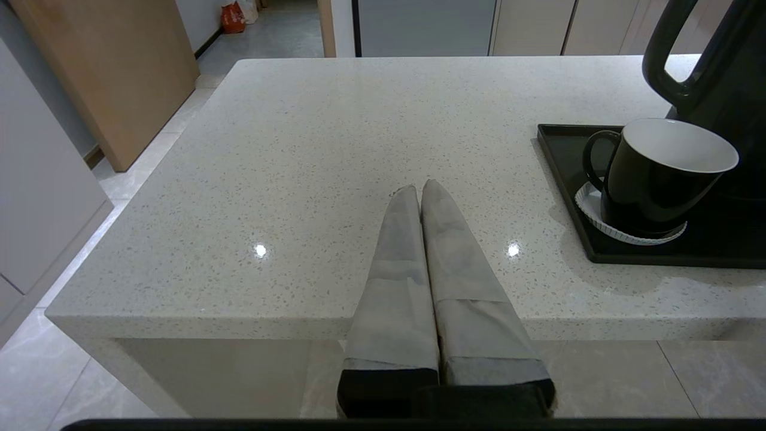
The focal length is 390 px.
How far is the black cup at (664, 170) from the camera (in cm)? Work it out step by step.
Real size: about 10.3 cm
Edge pixels: (645, 119), (683, 222)
Size in pixels = sqrt((683 - 645)^2 + (222 - 119)^2) = 110 px
Depth = focal length * real size / size in pixels = 390 * 10.3 / 110 = 36.5 cm
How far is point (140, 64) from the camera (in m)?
1.75
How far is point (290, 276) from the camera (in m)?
0.36
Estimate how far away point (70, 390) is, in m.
0.95
